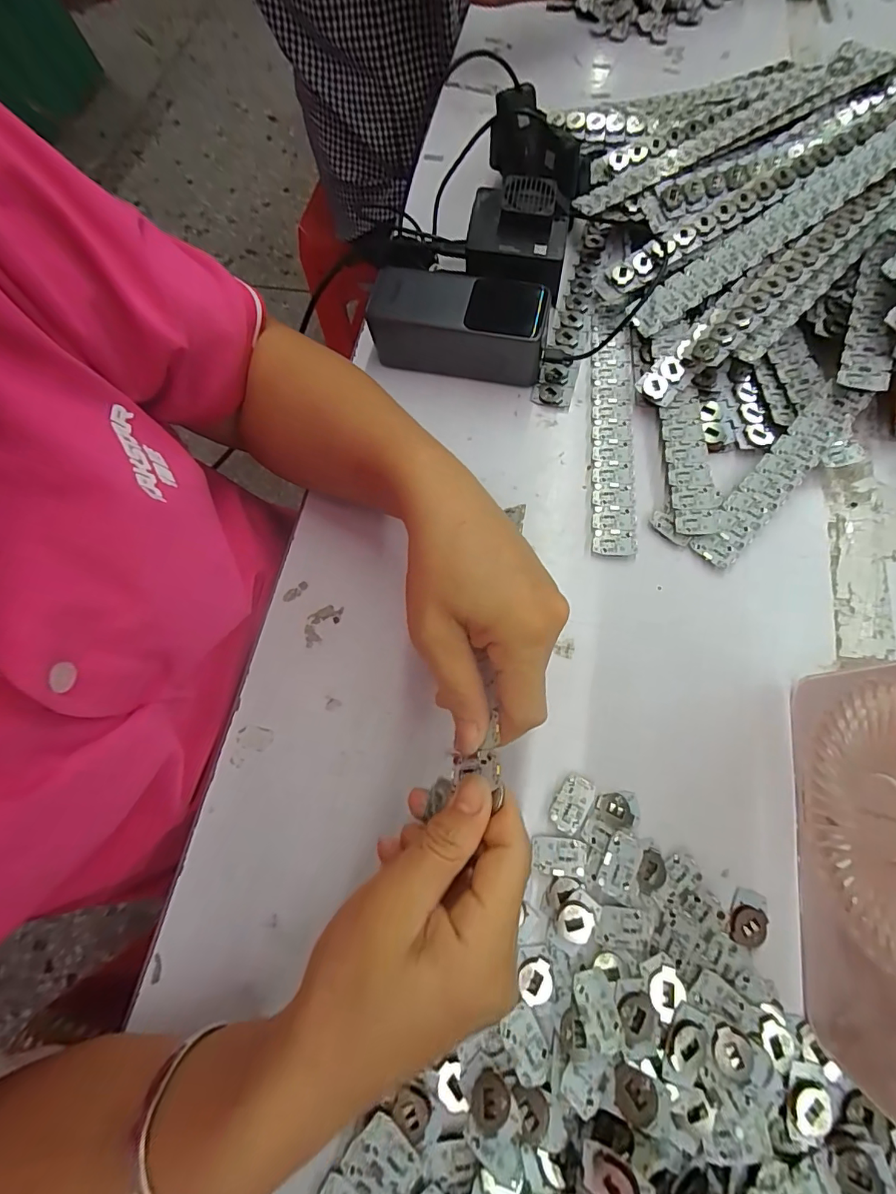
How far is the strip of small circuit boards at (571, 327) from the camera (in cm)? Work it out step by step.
Edges: (599, 227), (551, 408)
True span ≈ 15.5 cm
Span in pixels = √((599 - 551)² + (408 - 227)²) = 187 px
Focal length ≈ 470 px
Distance = focal length × true span / span in pixels = 470 × 15.5 / 187 = 39.0 cm
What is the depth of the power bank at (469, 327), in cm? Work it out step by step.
Edges: (366, 311), (543, 337)
True span ≈ 13.7 cm
Span in pixels = √((543 - 366)² + (337 - 311)²) = 179 px
Distance = focal length × true span / span in pixels = 470 × 13.7 / 179 = 36.0 cm
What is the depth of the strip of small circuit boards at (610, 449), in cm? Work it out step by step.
Edges: (609, 312), (614, 557)
True span ≈ 18.4 cm
Span in pixels = √((614 - 609)² + (557 - 312)²) = 245 px
Distance = focal length × true span / span in pixels = 470 × 18.4 / 245 = 35.3 cm
